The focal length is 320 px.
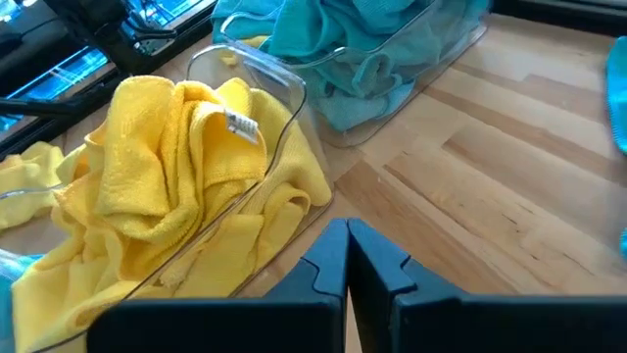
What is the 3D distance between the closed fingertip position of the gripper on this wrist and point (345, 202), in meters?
0.16

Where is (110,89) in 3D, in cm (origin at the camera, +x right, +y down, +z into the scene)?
(-37.6, -15.8, 56.6)

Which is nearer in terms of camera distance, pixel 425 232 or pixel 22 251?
pixel 425 232

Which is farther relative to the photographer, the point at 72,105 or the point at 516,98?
the point at 72,105

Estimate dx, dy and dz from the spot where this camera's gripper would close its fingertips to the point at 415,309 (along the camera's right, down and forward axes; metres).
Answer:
(0.005, 0.003, -0.057)

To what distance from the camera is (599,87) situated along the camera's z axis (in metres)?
0.26

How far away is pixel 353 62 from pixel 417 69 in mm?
76

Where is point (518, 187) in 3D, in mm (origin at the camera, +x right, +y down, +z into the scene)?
(145, 7, 230)

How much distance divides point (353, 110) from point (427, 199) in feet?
0.35

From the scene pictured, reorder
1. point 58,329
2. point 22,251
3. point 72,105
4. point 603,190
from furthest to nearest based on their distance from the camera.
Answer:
point 72,105, point 22,251, point 603,190, point 58,329

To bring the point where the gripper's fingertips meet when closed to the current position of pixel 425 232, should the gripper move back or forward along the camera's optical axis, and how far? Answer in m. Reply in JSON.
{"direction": "forward", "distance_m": 0.125}

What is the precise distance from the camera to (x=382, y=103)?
0.29 metres

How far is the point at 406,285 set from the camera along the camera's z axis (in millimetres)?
62

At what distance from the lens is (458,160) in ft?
0.86

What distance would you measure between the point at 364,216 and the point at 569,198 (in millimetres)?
141

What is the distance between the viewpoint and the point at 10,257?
0.28 meters

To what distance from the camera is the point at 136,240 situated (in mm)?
199

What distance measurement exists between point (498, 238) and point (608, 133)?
119 millimetres

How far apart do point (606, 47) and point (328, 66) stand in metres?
0.24

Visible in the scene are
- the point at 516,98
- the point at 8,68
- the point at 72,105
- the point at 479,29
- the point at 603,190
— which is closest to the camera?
the point at 603,190

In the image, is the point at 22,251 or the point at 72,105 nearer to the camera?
the point at 22,251

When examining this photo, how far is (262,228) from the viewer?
234 mm

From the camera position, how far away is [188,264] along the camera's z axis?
209 millimetres

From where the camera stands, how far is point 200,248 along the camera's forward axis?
0.21 metres

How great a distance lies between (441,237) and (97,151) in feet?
0.80

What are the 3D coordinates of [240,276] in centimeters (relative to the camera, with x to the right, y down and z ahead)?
(-6.0, 7.5, 24.1)

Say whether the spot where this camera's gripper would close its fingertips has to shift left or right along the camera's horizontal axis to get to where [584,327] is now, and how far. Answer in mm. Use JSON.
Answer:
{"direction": "right", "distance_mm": 19}
